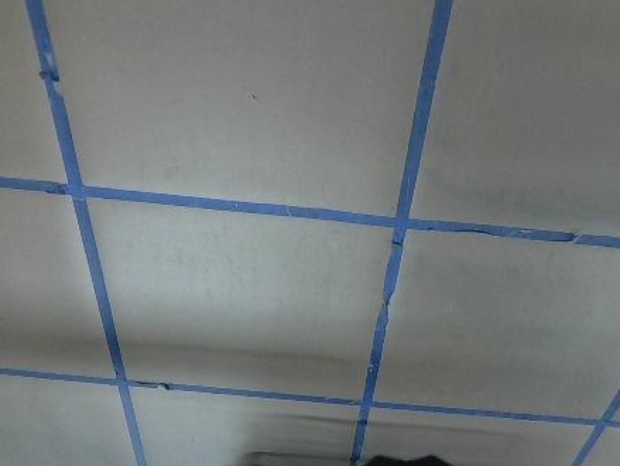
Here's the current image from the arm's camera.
farther from viewpoint the point at (612, 79) vs the point at (617, 363): point at (617, 363)
farther one between the point at (598, 287) and the point at (617, 381): point at (617, 381)
the point at (6, 58) vs the point at (218, 259) nearer: point at (6, 58)
the point at (164, 325) observed depth (centimetres): 58.8
the point at (164, 325) → the point at (617, 381) length (centimetres): 41.9
